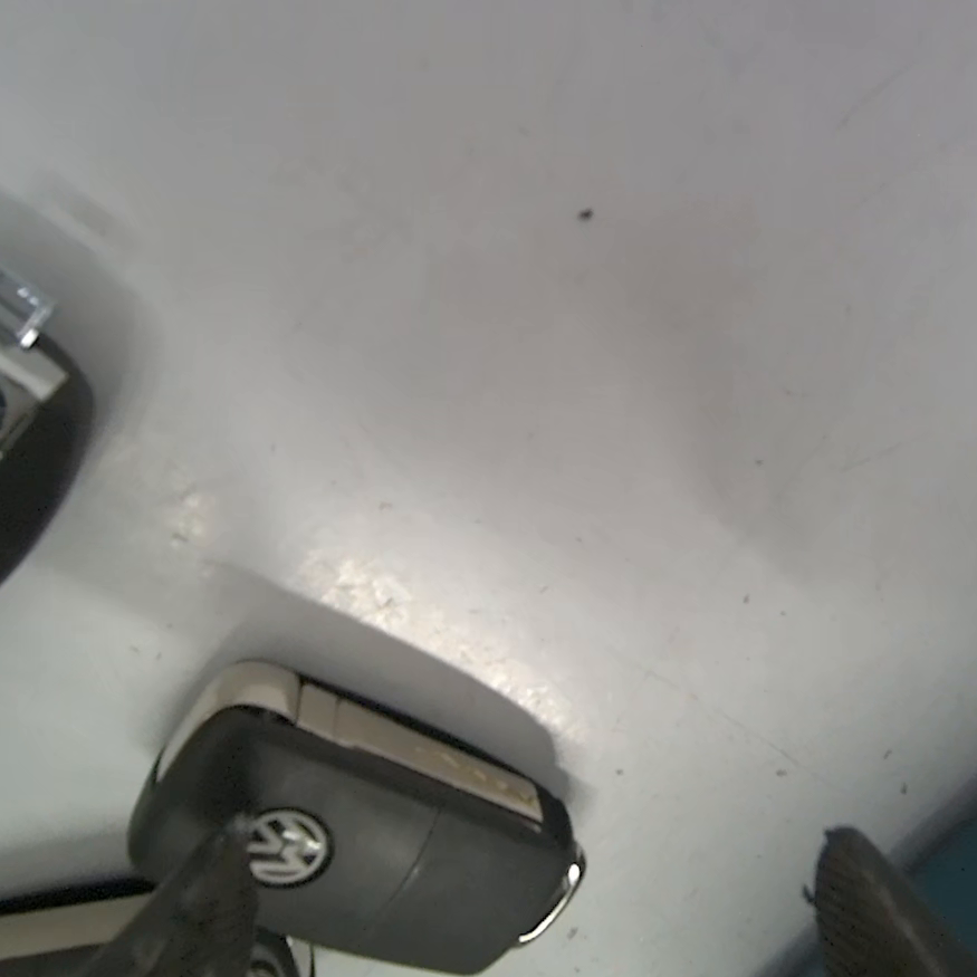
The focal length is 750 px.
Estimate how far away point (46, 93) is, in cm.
8.1
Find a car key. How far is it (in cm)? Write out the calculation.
Location: (419, 859)
Edge pixels: (315, 943), (410, 722)
Span in the image = sqrt((410 - 315)**2 + (943 - 722)**2) = 241 px
Real span ~ 3.4 cm
Depth = focal length * real span / span in the image = 750 * 3.4 / 241 = 10.6 cm
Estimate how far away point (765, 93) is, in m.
0.093
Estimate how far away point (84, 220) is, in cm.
8.6
